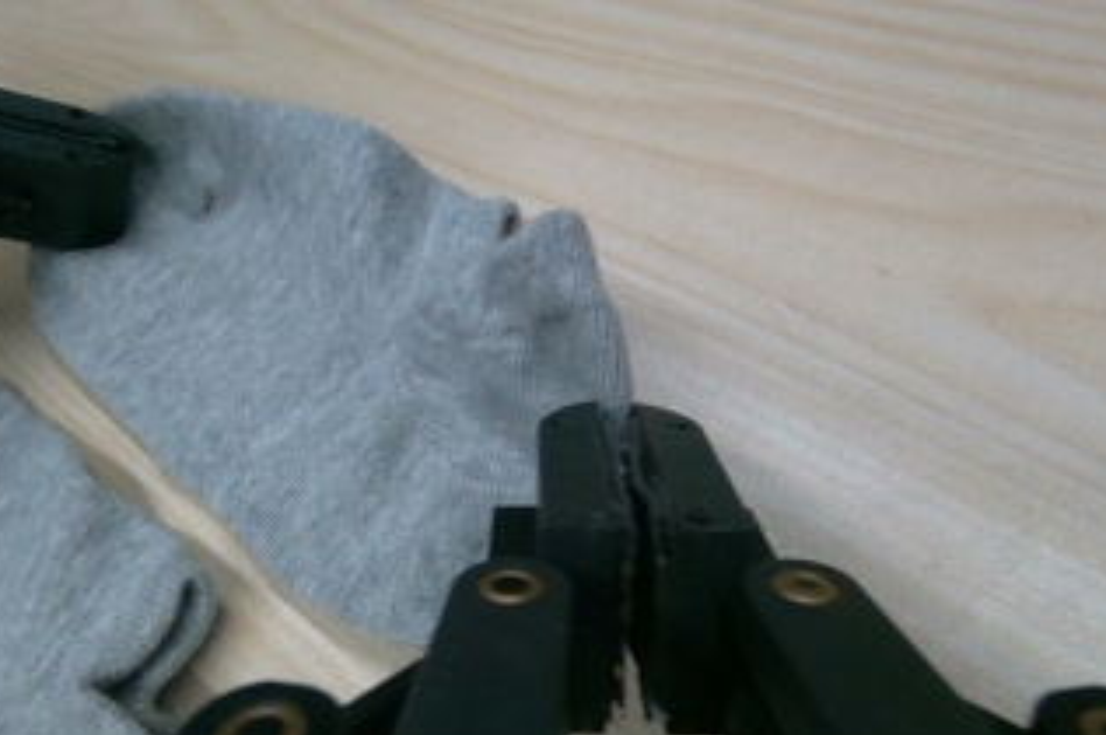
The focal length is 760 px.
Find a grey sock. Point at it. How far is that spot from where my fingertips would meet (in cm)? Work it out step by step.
Where the fingertips would meet: pixel (608, 463), depth ~ 11.2 cm
Grey sock: pixel (323, 327), depth ~ 14.4 cm
Ahead = object depth - fingertip depth = 14.4 - 11.2 = 3.2 cm
Right of the fingertips ~ -5.1 cm
Down from the fingertips ~ -2.4 cm
Distance = sqrt(ahead**2 + right**2 + down**2) = sqrt(3.2**2 + (-5.1)**2 + (-2.4)**2) = 6.5 cm
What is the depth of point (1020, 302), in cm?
12.1
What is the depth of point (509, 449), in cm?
11.1
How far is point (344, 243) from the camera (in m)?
0.148
